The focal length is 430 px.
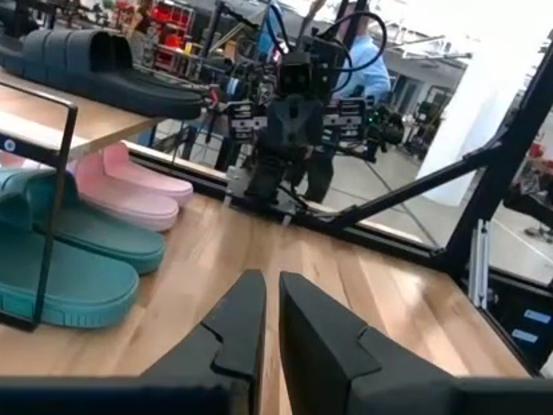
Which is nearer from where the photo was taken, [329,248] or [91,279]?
[91,279]

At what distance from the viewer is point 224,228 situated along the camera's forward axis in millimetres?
643

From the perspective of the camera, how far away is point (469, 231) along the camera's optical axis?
2.541ft

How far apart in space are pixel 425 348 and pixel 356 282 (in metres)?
0.142

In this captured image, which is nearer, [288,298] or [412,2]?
[288,298]

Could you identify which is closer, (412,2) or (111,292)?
(111,292)

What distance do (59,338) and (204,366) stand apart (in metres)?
0.315

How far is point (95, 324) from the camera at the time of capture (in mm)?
331

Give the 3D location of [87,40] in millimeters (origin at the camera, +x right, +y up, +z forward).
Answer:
(-210, 185, 463)

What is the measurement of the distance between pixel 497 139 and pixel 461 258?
0.208 m

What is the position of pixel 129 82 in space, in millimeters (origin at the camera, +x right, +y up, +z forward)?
(-174, 149, 501)

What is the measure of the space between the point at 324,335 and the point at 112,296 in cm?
31.3

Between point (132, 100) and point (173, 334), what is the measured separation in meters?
0.259

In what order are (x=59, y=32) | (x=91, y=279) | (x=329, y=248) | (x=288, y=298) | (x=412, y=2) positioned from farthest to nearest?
(x=412, y=2) > (x=329, y=248) > (x=59, y=32) > (x=91, y=279) > (x=288, y=298)

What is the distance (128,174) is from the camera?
623 mm

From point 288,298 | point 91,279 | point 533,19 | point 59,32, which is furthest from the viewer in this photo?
point 533,19

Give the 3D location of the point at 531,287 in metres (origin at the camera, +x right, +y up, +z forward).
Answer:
(0.460, -0.146, 0.818)

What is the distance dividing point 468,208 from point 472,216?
1.6 cm

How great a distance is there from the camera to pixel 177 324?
389 millimetres

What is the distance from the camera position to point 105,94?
1.533 ft

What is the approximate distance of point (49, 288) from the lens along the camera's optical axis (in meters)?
0.329

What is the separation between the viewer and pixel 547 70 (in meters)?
0.696

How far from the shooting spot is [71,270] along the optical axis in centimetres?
36.0
